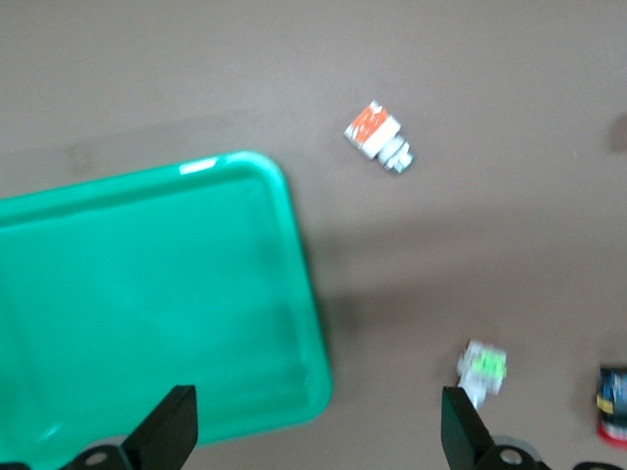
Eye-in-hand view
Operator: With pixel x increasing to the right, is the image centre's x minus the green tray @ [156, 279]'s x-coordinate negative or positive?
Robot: positive
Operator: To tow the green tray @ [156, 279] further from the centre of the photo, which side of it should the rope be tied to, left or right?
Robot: left
